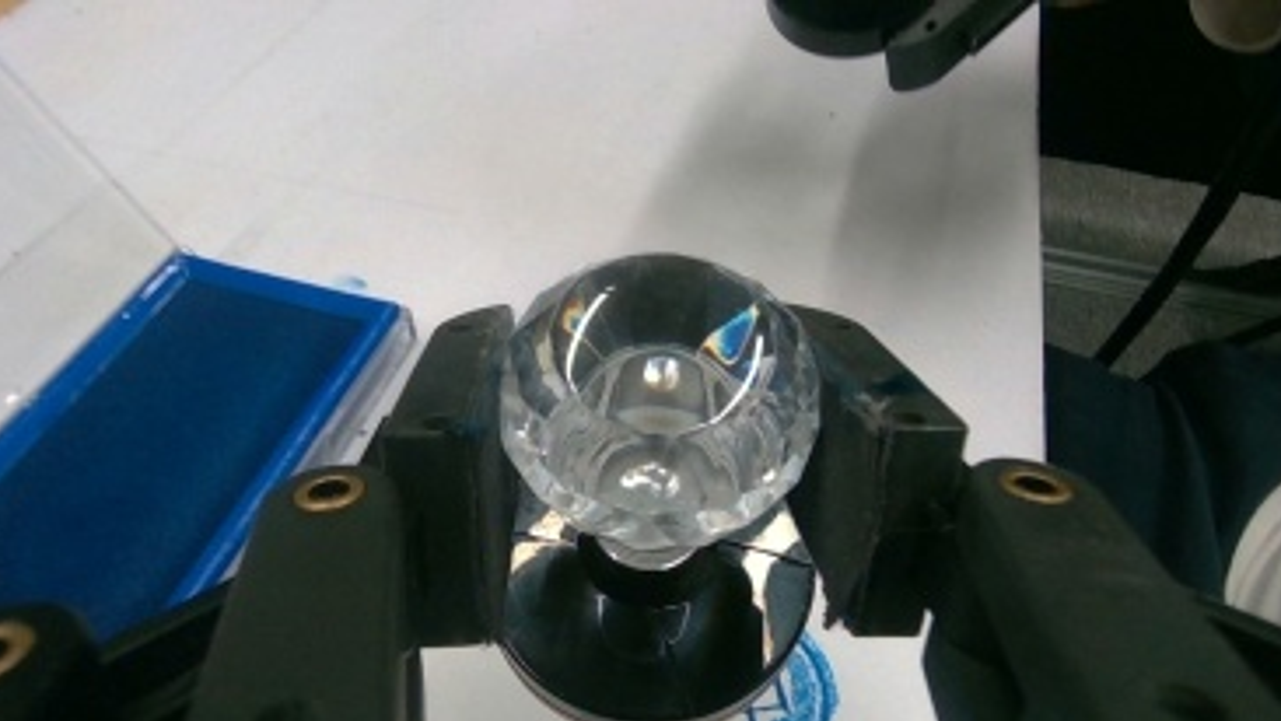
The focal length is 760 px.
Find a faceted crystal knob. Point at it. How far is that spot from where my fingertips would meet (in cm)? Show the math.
Where the fingertips would meet: pixel (640, 388), depth ≈ 10.8 cm
Faceted crystal knob: pixel (659, 369), depth ≈ 8.2 cm
Forward = object depth - fingertip depth = 8.2 - 10.8 = -2.6 cm
Right of the fingertips ≈ 0.1 cm
Down from the fingertips ≈ -0.1 cm
Total distance = sqrt(forward^2 + right^2 + down^2) = sqrt((-2.6)^2 + 0.1^2 + (-0.1)^2) = 2.6 cm
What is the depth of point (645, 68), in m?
0.345
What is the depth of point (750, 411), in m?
0.082
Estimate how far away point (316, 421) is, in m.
0.210
